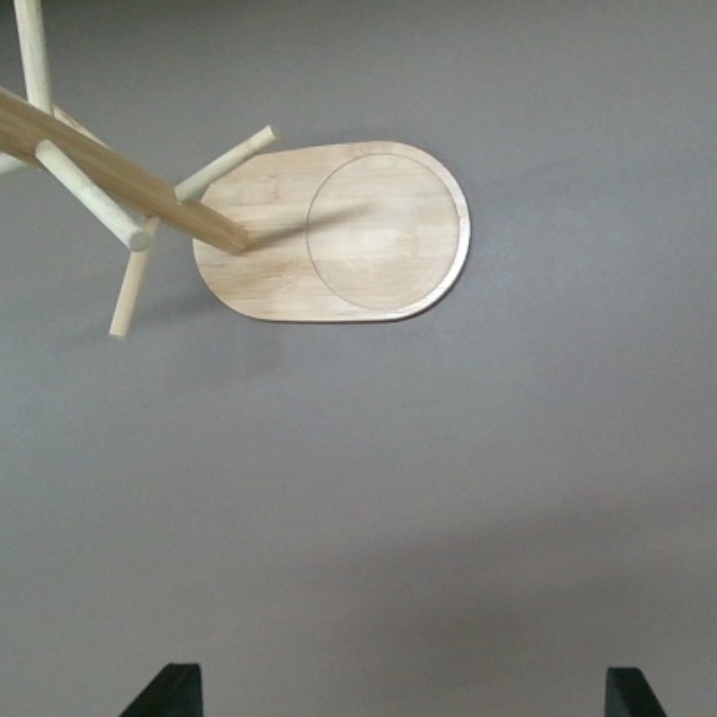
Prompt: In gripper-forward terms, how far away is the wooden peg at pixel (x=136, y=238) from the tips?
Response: Around 11.9 centimetres forward.

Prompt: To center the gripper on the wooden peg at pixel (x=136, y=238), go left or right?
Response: Left, judging by the image.

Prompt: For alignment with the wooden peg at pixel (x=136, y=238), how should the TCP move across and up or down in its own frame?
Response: Move the gripper 11.5 centimetres left and 12.6 centimetres up.

